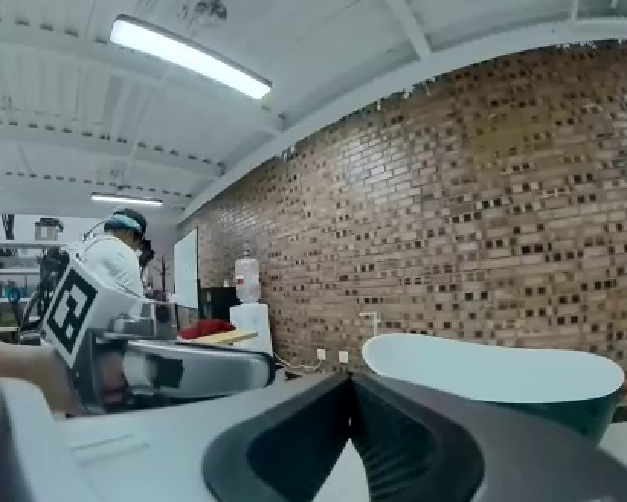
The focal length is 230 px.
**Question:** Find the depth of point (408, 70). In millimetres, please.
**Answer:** Looks like 1459 millimetres.

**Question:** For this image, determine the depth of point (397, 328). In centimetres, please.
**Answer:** 146.5 centimetres or so.

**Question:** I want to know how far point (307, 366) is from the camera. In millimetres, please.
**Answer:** The camera is 2043 millimetres from point (307, 366).

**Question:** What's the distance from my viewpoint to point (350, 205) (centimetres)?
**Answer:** Roughly 178.1 centimetres from the viewpoint.

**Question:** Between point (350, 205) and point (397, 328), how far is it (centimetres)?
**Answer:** About 100.0 centimetres.

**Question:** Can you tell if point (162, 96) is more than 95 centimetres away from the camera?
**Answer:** yes

